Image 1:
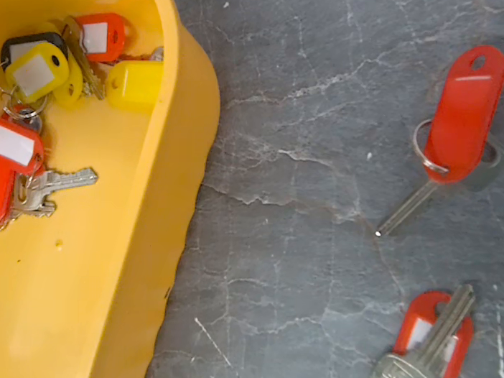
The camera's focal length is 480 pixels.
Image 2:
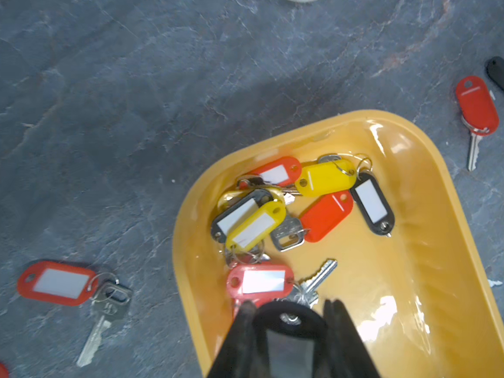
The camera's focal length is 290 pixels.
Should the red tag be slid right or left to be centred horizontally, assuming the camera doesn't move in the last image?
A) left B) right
B)
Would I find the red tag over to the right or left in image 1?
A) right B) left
A)
